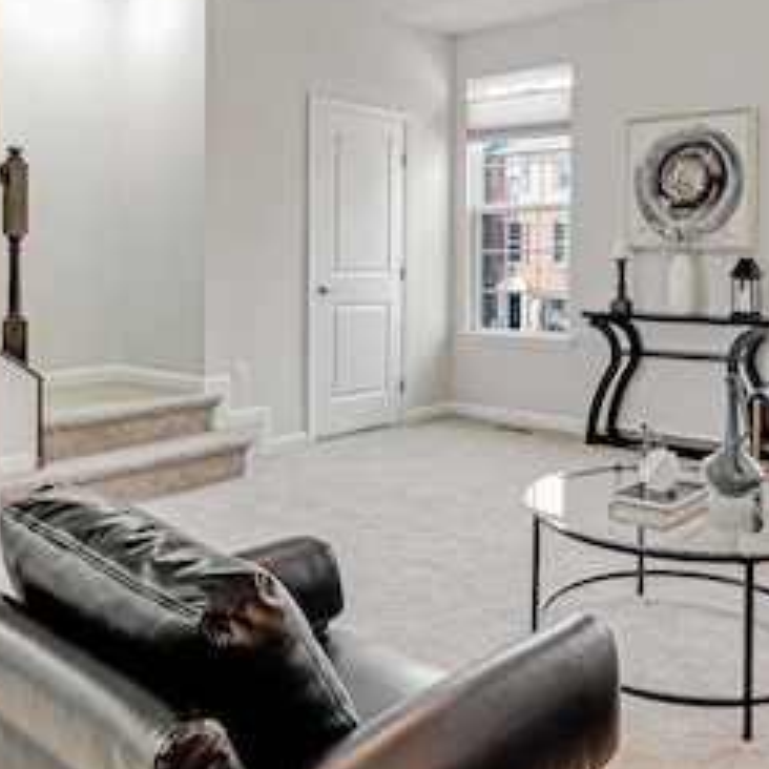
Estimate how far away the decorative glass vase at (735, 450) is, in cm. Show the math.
Endpoints: (728, 374), (747, 499)
True size ≈ 36.8 cm
Size in the image = √((747 - 728)² + (499 - 374)²) = 126 px
Focal length ≈ 930 px
Depth = focal length · true size / size in the image = 930 · 36.8 / 126 = 271.6 cm
